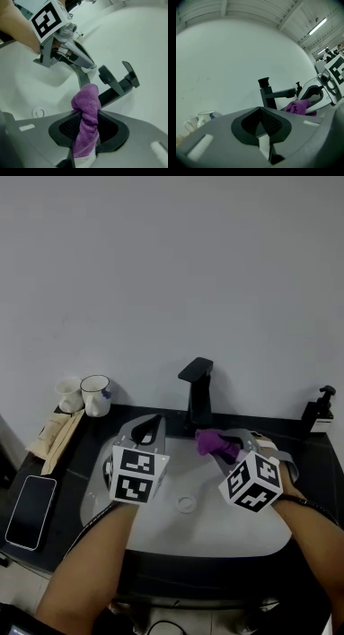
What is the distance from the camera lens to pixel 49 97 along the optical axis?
0.246m

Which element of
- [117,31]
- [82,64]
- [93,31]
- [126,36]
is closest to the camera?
[82,64]

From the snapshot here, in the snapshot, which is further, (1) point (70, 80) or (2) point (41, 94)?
(1) point (70, 80)

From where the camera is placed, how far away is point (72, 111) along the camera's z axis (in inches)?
3.90

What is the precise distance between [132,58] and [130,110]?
0.243 metres

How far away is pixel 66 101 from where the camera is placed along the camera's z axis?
0.253 metres

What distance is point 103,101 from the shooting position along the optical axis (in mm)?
174

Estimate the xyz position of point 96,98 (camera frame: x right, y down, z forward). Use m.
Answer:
(0.022, 0.028, 0.102)

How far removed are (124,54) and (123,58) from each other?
3.2cm

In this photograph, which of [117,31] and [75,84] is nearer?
[75,84]

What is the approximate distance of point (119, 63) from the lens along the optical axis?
256mm

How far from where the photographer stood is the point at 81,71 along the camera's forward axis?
0.359m

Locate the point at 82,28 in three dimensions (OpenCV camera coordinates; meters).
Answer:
(-0.094, -1.524, 1.180)

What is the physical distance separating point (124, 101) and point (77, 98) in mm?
187

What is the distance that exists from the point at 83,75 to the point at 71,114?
27.9 cm

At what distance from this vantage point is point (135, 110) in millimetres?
145

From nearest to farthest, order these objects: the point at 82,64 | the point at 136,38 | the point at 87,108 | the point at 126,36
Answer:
the point at 87,108
the point at 82,64
the point at 136,38
the point at 126,36

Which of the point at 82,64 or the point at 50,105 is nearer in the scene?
the point at 82,64

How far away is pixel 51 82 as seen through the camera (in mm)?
279

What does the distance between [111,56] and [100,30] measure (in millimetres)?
683

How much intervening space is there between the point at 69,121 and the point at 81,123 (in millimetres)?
37

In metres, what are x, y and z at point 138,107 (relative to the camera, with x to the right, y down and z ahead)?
(0.187, 0.085, 0.141)

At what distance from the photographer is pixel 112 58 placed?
30.1 cm
